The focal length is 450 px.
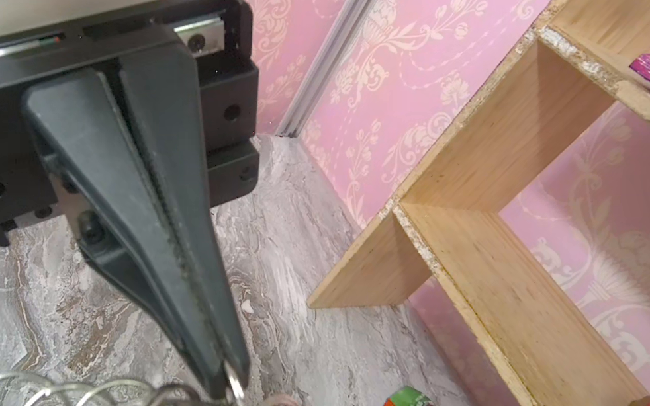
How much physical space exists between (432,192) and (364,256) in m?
0.12

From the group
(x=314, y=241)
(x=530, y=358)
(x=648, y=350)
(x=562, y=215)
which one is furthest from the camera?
(x=314, y=241)

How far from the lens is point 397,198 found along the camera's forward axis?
564 millimetres

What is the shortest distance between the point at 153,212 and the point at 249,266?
0.58m

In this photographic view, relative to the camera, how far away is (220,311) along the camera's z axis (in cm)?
9.3

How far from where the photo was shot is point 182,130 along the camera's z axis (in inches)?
4.28

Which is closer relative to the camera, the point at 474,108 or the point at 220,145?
the point at 220,145

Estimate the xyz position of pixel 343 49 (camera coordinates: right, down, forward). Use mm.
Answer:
(27, -295, 967)

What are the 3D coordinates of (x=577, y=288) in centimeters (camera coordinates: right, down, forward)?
(31.9, 10.8, 67.7)

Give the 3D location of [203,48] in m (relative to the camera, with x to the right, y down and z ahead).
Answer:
(-0.040, -0.047, 0.141)

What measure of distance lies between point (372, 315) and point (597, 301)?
0.28 meters

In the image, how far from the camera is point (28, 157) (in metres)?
0.12

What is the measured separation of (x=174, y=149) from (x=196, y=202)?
0.01m

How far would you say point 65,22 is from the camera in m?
0.12

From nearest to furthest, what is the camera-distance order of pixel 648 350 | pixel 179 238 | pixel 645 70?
pixel 179 238, pixel 645 70, pixel 648 350

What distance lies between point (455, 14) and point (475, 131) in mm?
360

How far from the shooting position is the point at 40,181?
0.407 ft

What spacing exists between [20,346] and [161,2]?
1.391 ft

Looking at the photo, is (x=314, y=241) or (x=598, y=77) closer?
(x=598, y=77)

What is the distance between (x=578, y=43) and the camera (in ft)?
1.45

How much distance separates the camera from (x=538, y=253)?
0.71m

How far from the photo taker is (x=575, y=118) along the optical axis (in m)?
0.59

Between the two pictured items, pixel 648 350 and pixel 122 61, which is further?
pixel 648 350
